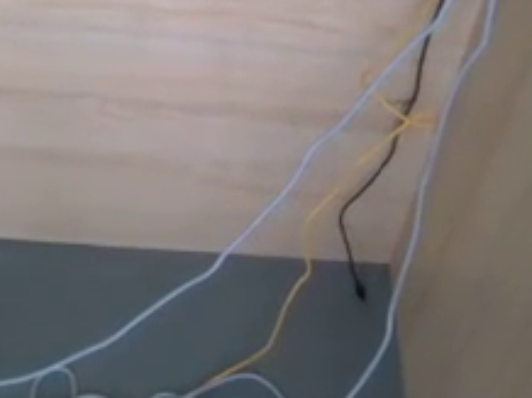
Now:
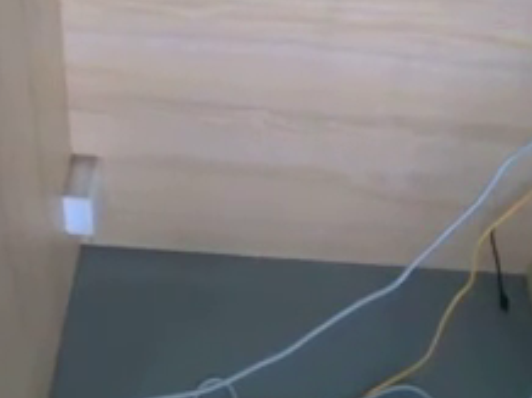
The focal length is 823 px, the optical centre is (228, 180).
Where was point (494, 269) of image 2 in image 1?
[344, 258]
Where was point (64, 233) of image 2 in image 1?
out of view
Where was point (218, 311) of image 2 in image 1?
[71, 299]
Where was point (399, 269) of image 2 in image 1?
[260, 260]
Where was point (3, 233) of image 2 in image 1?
out of view
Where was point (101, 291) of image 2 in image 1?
out of view
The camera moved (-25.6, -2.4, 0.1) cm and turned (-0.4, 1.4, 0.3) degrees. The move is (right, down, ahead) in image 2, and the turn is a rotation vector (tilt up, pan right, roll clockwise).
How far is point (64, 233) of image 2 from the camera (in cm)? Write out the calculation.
Same point in image 1: out of view, so can't triangulate
Depth by eye ≈ 114.9 cm
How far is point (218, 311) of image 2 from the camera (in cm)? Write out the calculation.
Same point in image 1: (71, 299)
Lens distortion: small
With the camera's turn undone = (71, 299) rotated by (0.4, -1.4, -0.3) degrees = (51, 295)
Parallax in x = 51 - 218 = -167 px
Pixels from centre = 51 - 228 = -177 px
Depth = (focal length · move right - pixels from centre · move ahead) / parallax = (823 · (-25.6) - (-177) · 0.1) / (-167) = (-21068.8 - (-17.7)) / (-167) = -21051.1 / (-167) = 126.1 cm
